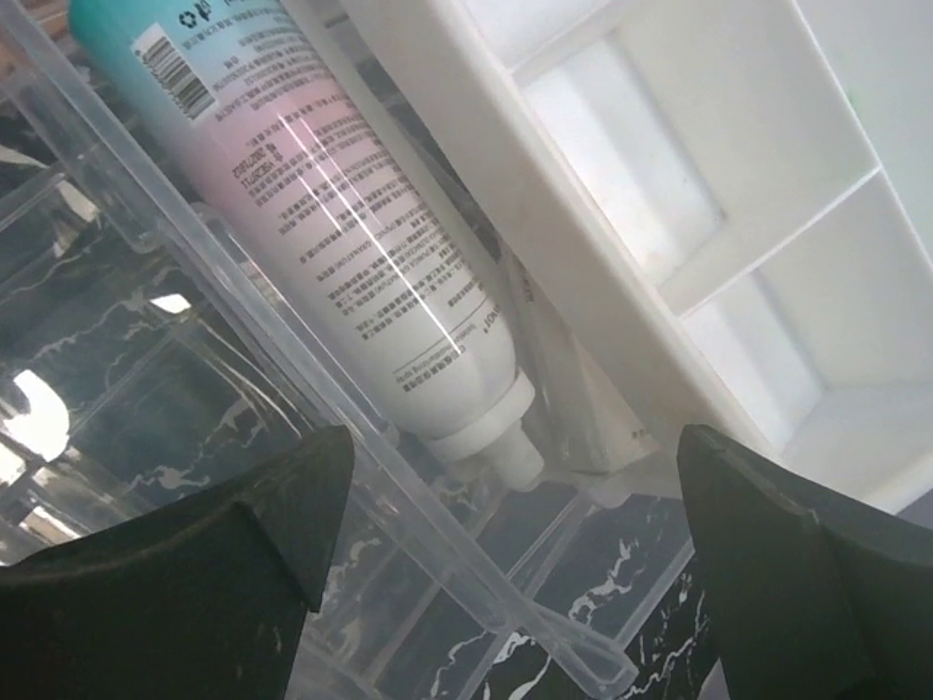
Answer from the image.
[request] Which vertical rule-of-thirds line is the bottle at column 215, row 66 nearer to: right or left?
[reply] left
[request] Splitting the photo down the middle, which half would be safe to throw away if the bottle at column 215, row 66 is needed, right or left?
[reply] right
[request] If the arm reached for the image centre instead of the white organizer at column 793, row 302, which way would it need to shift to reach the white organizer at column 793, row 302, right or left?
[reply] right
